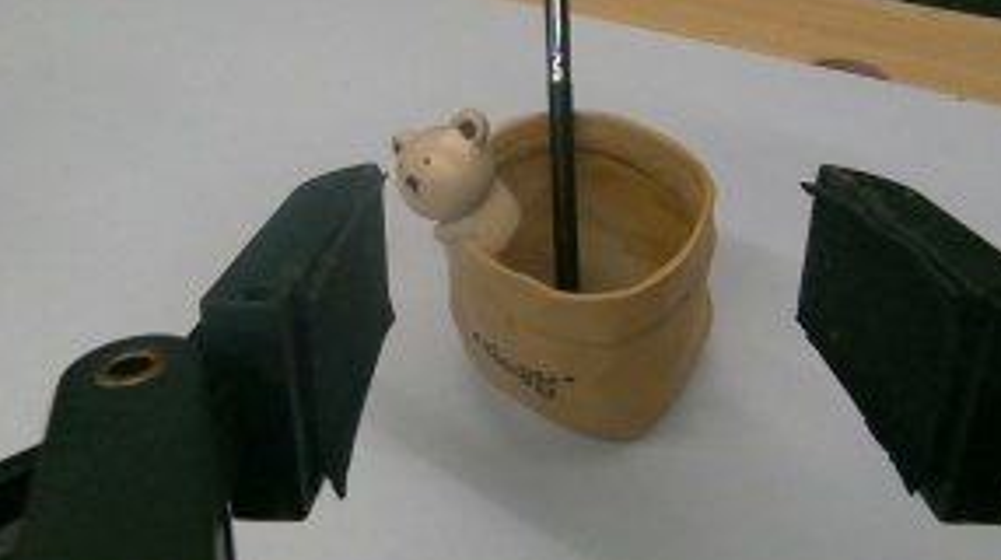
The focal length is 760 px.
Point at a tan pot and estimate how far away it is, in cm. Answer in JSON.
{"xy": [589, 351], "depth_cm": 20.3}
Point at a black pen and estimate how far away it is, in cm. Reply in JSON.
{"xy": [565, 124], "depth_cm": 22.8}
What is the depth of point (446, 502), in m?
0.235
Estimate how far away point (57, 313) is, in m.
0.312
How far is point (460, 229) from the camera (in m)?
0.203
